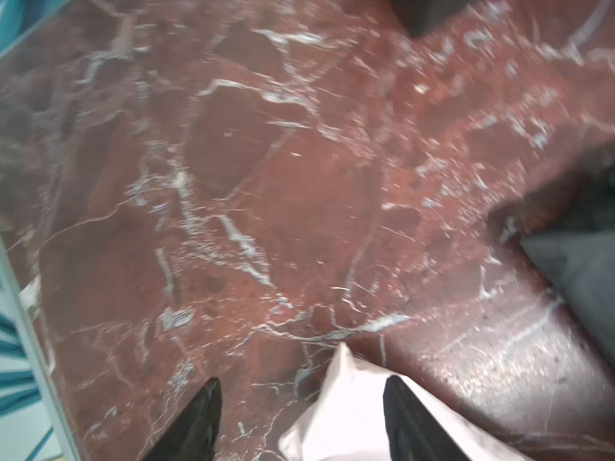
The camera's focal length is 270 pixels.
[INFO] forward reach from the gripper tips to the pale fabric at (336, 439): 0.033 metres.
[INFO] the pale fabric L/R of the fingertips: Right.
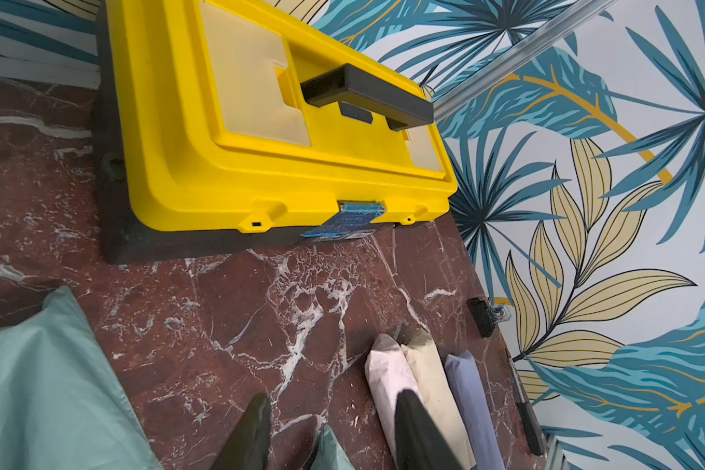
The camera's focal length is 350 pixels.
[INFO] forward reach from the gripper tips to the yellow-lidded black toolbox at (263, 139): 0.151 metres.
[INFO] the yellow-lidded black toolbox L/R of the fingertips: Left.
